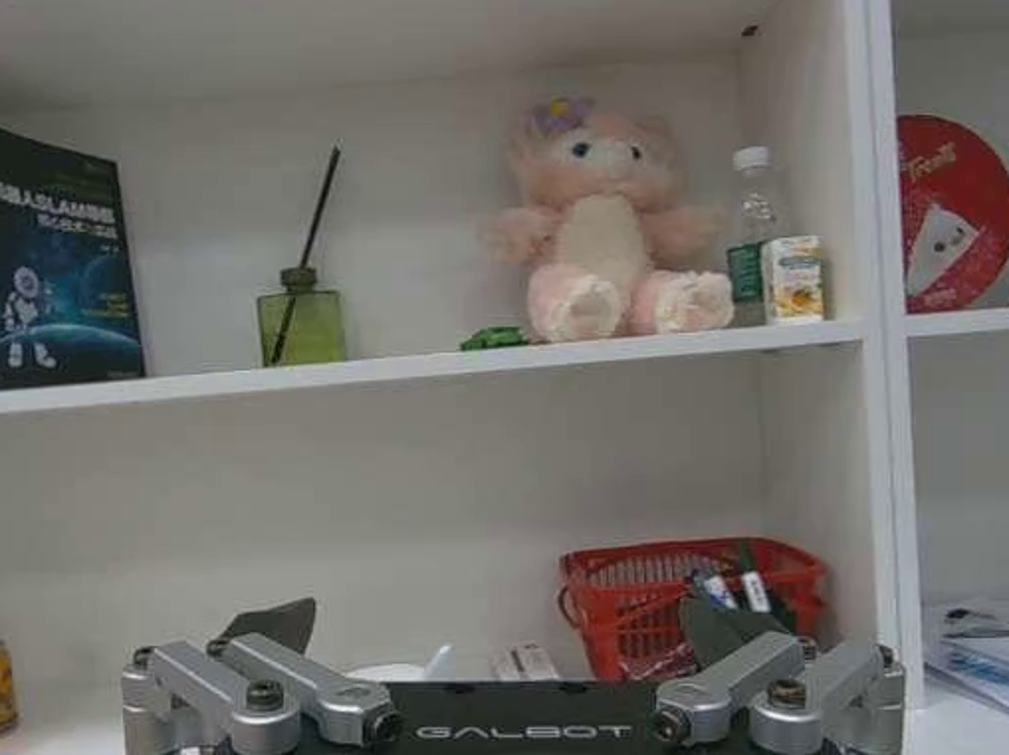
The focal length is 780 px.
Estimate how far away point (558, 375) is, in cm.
88.9
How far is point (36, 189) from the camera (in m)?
0.773
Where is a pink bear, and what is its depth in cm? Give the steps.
Position in the image: (599, 226)
Edge pixels: (493, 226), (700, 209)
Size in pixels = √((700 − 493)² + (226 − 209)²) = 208 px
Actual size ≈ 21.4 cm
Distance from the camera = focal length × actual size / size in pixels = 780 × 21.4 / 208 = 80.2 cm
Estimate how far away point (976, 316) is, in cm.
62.5
